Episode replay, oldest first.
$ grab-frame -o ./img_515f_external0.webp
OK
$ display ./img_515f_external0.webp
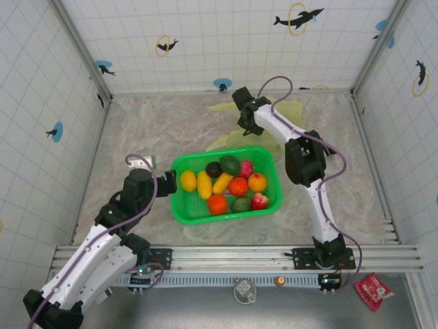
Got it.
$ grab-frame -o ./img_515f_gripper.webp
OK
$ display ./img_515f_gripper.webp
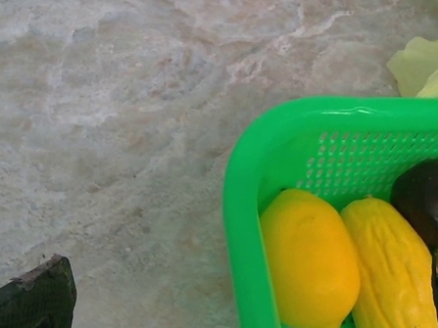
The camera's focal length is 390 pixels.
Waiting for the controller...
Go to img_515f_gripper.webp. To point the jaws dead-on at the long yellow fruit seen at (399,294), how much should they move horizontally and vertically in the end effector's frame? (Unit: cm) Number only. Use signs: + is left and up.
-8.4, -10.6

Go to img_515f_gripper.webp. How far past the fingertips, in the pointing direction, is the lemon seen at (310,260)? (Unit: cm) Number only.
8.6

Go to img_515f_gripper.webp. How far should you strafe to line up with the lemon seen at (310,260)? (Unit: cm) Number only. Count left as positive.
-3.0

